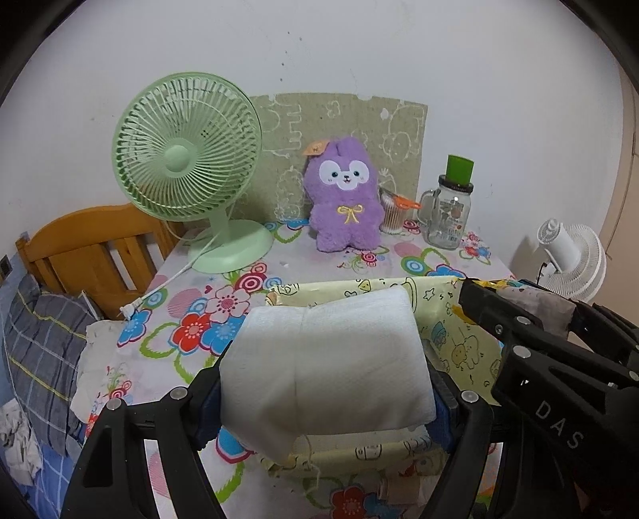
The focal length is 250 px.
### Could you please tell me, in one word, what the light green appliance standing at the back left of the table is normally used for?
Cooling

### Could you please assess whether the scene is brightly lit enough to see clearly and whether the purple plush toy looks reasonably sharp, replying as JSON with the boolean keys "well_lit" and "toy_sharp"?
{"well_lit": true, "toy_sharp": true}

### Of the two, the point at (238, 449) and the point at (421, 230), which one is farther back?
The point at (421, 230)

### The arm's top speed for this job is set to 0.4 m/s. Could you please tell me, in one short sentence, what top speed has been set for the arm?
The arm's top speed is set to 0.4 m/s.

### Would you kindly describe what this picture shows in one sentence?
A black gripper holds a folded white cloth above a pale yellow patterned container on a floral-covered table, with a green fan, a purple plush toy and a glass jar behind it and a bed to the left.

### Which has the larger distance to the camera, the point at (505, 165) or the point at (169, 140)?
The point at (505, 165)

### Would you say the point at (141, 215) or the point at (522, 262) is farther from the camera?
The point at (522, 262)

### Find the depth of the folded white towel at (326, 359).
Roughly 86 millimeters

